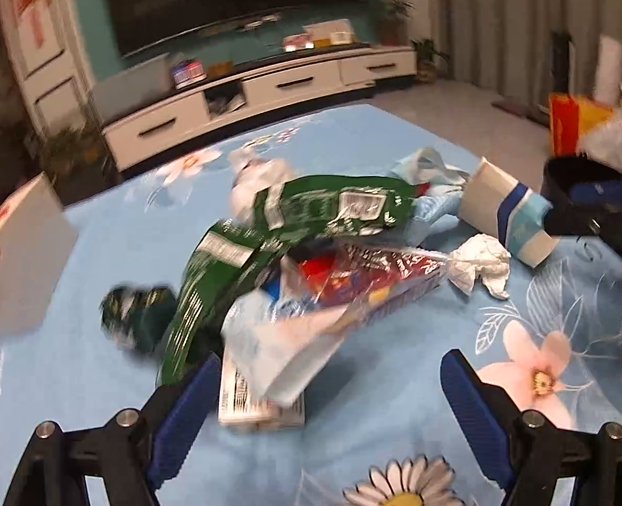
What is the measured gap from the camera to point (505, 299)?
0.700 feet

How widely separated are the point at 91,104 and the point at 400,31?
7.192 ft

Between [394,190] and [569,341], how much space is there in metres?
0.18

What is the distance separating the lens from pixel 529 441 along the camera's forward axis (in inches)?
2.18

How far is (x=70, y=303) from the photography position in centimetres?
30.0

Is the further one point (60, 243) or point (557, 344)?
point (60, 243)

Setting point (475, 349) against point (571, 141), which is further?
point (571, 141)

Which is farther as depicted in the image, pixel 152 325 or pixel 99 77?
pixel 99 77

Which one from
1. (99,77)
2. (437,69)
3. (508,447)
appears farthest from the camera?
(437,69)

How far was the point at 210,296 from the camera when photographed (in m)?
0.20

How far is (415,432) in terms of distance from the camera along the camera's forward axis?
0.522 ft

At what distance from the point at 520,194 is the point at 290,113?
75.14 inches

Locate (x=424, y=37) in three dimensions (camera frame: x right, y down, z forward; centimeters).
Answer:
(90.3, -180.3, 208.3)

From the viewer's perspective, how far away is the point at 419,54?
209.6cm

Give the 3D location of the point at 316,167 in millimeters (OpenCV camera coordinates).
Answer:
(6, -112, 408)

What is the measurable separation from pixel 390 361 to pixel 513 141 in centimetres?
160.8

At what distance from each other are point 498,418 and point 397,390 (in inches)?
4.82

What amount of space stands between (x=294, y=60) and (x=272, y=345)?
75.75 inches

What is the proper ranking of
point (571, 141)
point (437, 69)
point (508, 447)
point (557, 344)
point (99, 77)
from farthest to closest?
point (437, 69)
point (99, 77)
point (571, 141)
point (557, 344)
point (508, 447)

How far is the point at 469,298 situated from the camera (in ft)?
0.73

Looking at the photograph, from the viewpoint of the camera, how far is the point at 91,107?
1500 mm

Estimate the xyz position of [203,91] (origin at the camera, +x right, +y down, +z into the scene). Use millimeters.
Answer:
(-621, -924, 1588)

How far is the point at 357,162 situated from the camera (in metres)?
0.40
